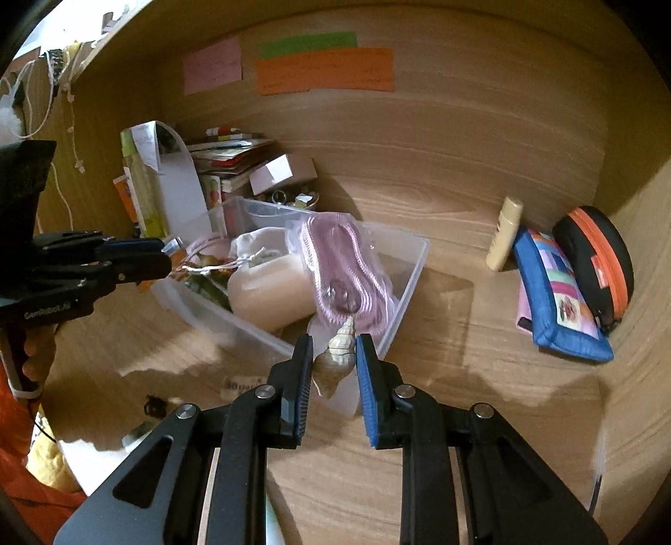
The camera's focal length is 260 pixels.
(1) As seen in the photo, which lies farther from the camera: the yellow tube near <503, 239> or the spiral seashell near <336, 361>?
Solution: The yellow tube is farther.
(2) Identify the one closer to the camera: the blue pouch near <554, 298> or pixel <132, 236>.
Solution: The blue pouch near <554, 298> is in front.
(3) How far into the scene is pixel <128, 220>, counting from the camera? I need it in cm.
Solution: It's 38.9 cm away.
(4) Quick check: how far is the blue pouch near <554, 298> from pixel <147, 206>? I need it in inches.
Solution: I'd say 22.3 in.
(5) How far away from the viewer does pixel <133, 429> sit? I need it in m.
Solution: It's roughly 0.153 m from the lens.
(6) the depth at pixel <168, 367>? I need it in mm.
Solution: Estimated at 210 mm.
